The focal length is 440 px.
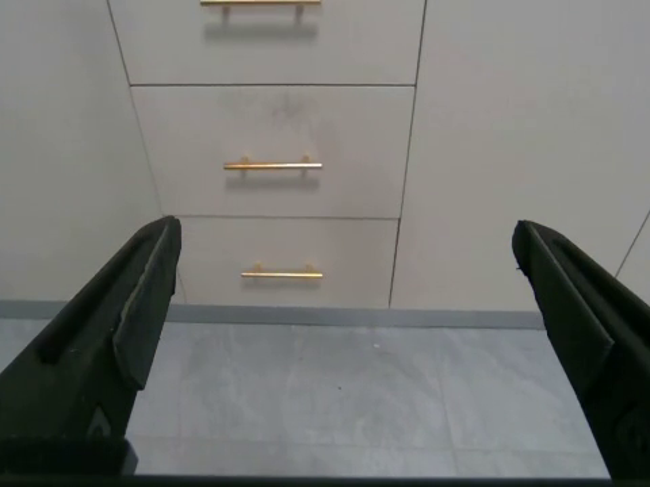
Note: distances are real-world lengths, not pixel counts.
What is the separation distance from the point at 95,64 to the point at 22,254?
0.479 m

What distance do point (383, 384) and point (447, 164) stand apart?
0.432m

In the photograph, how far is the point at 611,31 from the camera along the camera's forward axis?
59.1 cm

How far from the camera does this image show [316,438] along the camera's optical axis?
791mm

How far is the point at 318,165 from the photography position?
714 mm

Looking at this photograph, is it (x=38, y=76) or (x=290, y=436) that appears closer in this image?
(x=38, y=76)

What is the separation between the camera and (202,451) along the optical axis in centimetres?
78.0

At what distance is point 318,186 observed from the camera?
2.461 feet

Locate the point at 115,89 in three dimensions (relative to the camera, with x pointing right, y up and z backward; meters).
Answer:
(-0.309, 0.227, -0.640)

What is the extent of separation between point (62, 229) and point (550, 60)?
0.871 m

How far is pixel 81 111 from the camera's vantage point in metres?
0.664

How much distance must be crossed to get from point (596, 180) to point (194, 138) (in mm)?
673

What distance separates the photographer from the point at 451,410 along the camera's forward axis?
826 mm

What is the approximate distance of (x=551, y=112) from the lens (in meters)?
0.668

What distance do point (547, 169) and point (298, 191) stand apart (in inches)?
16.43

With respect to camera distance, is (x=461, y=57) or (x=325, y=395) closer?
(x=461, y=57)

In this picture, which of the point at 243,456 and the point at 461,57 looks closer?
the point at 461,57

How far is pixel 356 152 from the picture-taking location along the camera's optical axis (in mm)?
707

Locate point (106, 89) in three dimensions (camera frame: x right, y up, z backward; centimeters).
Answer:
(-32.4, 22.7, -64.0)

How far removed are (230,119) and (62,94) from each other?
25.2 cm

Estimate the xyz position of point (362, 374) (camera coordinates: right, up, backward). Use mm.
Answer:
(72, -256, -867)
